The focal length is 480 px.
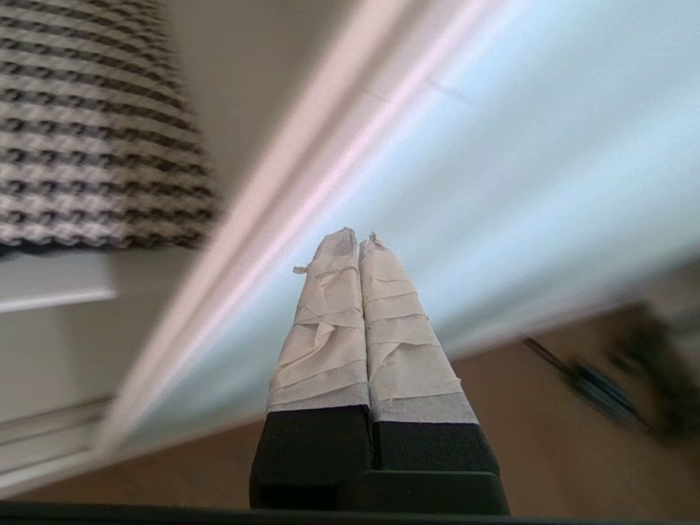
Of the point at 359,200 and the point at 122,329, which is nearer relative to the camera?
the point at 359,200

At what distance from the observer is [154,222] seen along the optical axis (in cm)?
39.9

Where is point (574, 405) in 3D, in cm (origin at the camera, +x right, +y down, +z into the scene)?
(74.5, 48.0, 164.0)

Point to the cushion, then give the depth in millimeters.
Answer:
[38,131], 341 millimeters

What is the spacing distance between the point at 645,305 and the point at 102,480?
213.0cm

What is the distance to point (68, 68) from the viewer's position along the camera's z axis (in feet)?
1.223

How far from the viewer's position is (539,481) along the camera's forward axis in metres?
1.385

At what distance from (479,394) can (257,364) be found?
3.647ft

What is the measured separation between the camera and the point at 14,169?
1.077 feet

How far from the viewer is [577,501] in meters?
1.417

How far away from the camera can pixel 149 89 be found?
1.390 feet

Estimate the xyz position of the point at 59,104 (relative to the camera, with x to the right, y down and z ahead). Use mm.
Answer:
(-230, -125, 356)

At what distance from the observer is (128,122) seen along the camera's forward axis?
0.393 metres

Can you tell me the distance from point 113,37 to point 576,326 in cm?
186.5

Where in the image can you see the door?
[533,146]

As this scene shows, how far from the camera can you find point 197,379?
0.443 m

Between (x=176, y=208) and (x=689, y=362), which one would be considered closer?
(x=176, y=208)

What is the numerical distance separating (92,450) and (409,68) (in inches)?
33.81

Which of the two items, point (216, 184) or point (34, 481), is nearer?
point (216, 184)
